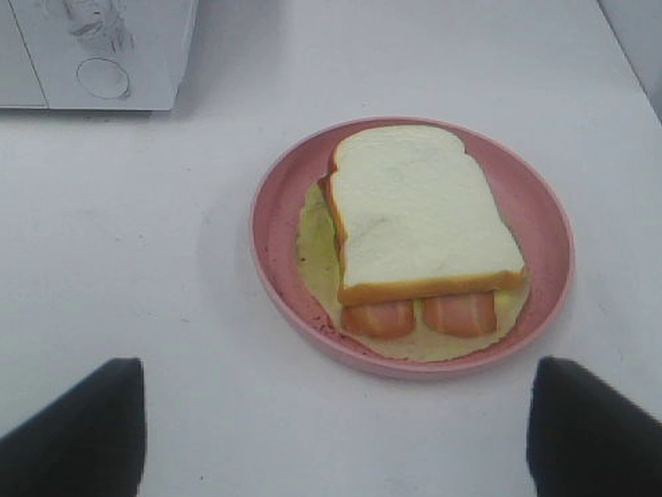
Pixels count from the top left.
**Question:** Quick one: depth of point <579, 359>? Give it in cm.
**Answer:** Estimated at 40.7 centimetres.

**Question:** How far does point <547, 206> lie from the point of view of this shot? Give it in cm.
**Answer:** I'd estimate 44.8 centimetres.

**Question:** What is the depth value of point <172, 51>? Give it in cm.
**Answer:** About 49.2 centimetres.

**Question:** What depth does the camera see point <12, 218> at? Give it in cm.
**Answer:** Roughly 46.3 centimetres.

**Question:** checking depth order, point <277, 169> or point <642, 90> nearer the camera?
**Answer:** Point <277, 169>, by the look of it.

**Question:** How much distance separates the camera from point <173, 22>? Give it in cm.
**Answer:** 49.4 centimetres, roughly.

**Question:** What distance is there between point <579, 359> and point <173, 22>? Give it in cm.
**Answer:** 36.4 centimetres

